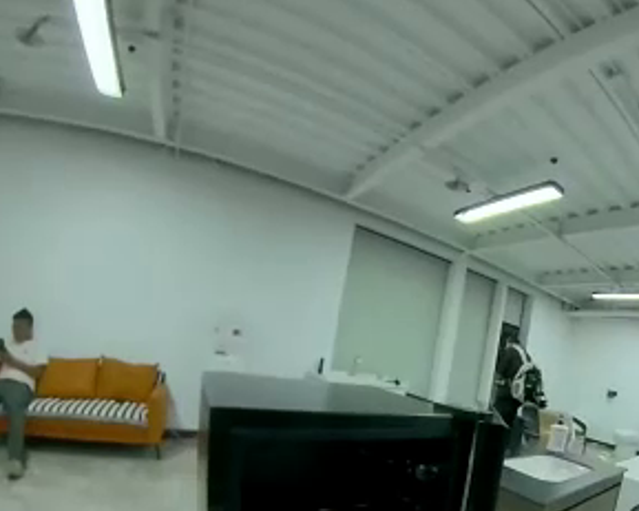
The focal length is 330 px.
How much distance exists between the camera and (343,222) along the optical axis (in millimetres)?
4191

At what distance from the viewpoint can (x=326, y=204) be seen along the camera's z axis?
4.146m

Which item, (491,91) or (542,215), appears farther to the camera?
(542,215)

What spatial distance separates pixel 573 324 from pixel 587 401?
1.457 meters

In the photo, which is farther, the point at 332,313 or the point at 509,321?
the point at 509,321

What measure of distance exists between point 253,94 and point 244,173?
1033mm

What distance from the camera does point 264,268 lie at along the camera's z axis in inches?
146.62

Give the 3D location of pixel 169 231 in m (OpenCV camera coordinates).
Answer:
(-1.448, -0.276, 3.486)

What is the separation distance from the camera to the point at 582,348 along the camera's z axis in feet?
14.574

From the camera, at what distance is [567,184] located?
2642mm

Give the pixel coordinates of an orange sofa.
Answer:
(69, 397)

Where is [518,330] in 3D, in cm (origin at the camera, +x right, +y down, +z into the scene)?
(315.1, 108.5, 464.7)

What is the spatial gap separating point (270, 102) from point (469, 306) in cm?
368.1

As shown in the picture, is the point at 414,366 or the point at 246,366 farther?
the point at 414,366

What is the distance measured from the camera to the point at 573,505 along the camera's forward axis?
0.675 m

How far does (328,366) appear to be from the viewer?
372.9cm

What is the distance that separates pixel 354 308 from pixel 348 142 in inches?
71.77

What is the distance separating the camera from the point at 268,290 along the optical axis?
12.076ft
